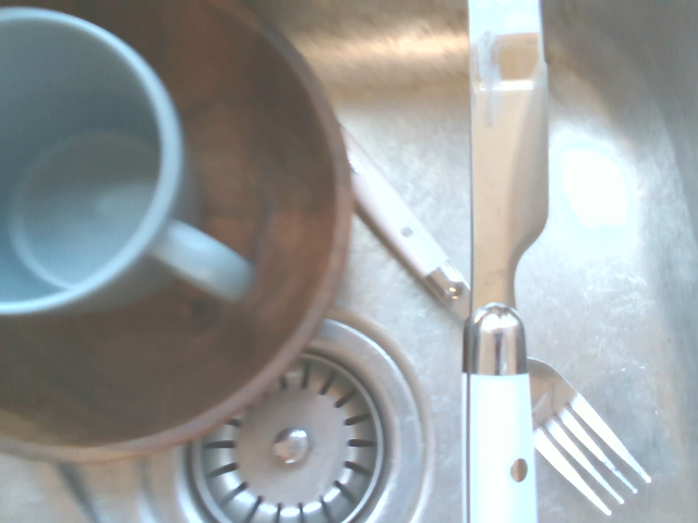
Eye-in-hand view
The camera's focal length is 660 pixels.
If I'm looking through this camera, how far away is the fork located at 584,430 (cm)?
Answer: 26.7cm
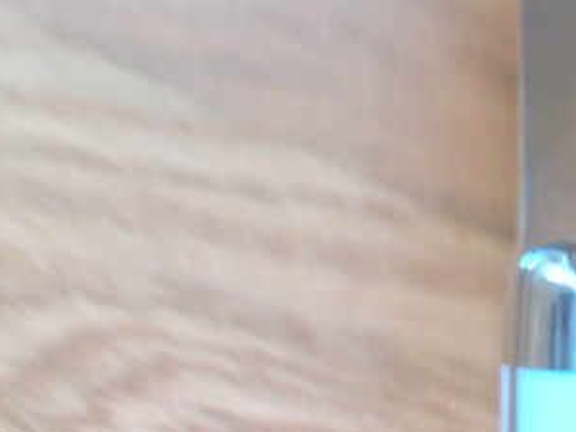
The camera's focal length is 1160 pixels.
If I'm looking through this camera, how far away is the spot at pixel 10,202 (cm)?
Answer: 16.9cm
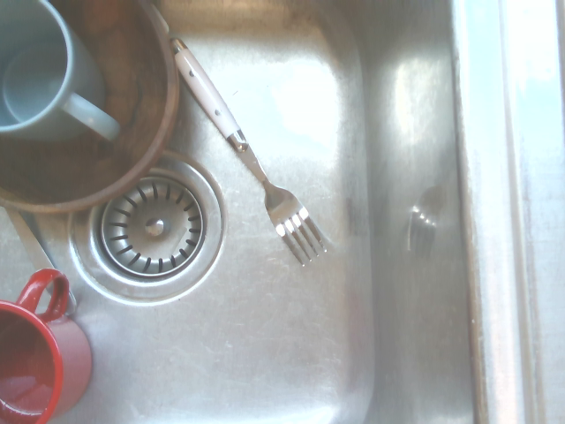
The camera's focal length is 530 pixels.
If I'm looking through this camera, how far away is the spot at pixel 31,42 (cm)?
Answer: 38.6cm
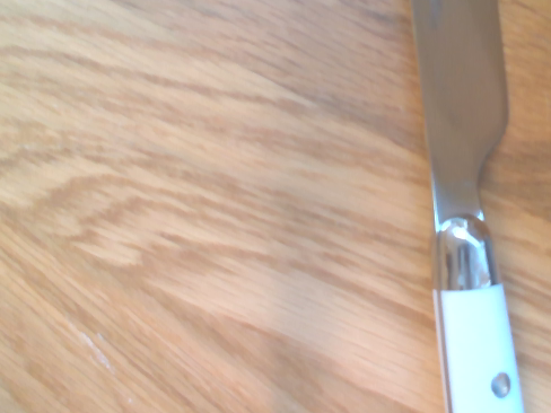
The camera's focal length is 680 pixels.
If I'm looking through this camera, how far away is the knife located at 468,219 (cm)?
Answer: 13.9cm
